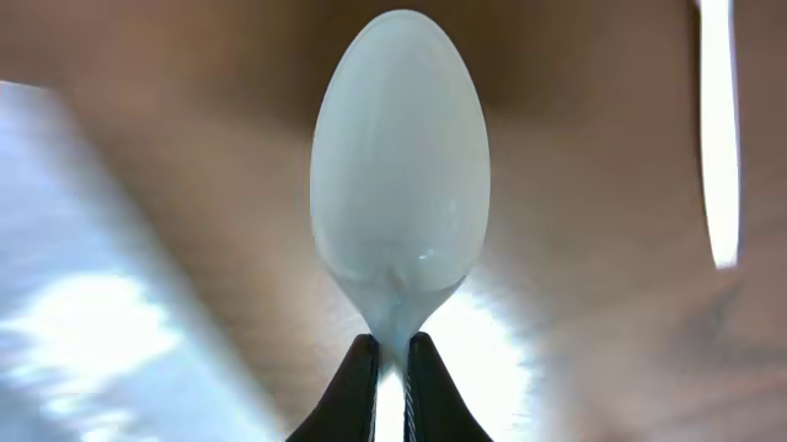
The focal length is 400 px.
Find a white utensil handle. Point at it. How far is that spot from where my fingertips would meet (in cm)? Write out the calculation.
Where the fingertips would meet: pixel (389, 365), depth ≈ 9.5 cm
White utensil handle: pixel (717, 49), depth ≈ 12.9 cm
Ahead = object depth - fingertip depth = 12.9 - 9.5 = 3.4 cm
Right of the fingertips ≈ 10.7 cm
Down from the fingertips ≈ -9.0 cm
Total distance = √(ahead² + right² + down²) = √(3.4² + 10.7² + (-9.0)²) = 14.4 cm
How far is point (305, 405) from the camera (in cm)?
18.1
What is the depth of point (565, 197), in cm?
14.7
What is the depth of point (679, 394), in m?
0.168
